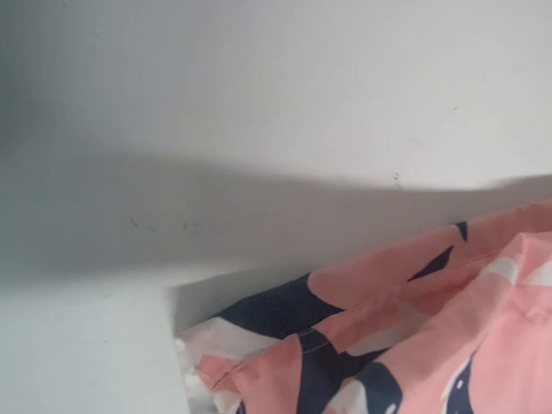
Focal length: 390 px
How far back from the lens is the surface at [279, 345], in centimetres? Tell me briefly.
In camera coordinates, the surface at [279, 345] has a depth of 14.3 cm.
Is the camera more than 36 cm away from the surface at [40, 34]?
no
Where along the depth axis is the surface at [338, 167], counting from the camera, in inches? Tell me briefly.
From the viewpoint of this photo, the surface at [338, 167] is 6.5 in away.
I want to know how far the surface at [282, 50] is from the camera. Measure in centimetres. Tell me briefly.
The distance between the lens and the surface at [282, 50] is 16.3 cm.
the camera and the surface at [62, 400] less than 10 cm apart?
no
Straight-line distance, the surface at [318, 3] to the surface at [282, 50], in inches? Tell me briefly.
A string stretched from the surface at [318, 3] to the surface at [282, 50] would measure 1.0 in.
